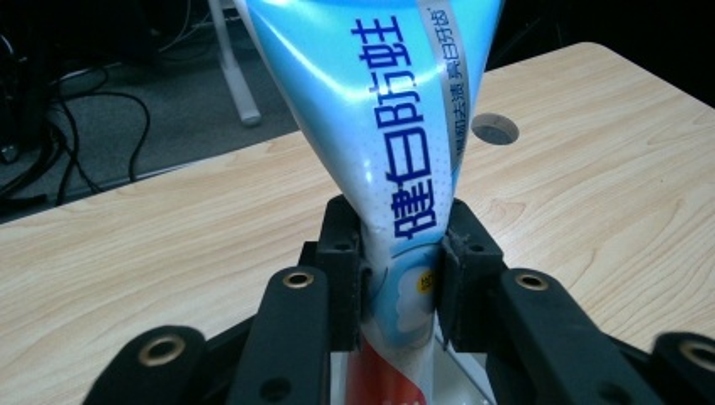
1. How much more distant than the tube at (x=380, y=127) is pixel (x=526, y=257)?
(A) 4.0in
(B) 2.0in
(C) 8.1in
C
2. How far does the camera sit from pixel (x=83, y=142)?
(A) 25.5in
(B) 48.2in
B
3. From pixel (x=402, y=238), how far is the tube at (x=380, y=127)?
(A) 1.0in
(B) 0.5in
A
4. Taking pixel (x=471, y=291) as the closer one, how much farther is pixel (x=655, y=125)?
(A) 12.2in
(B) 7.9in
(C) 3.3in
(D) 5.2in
A
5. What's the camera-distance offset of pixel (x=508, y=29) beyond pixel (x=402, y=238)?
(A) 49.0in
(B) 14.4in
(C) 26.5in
A
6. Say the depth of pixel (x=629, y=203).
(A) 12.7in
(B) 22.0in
A
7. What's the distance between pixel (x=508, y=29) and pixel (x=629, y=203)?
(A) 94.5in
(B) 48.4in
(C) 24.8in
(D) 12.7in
B
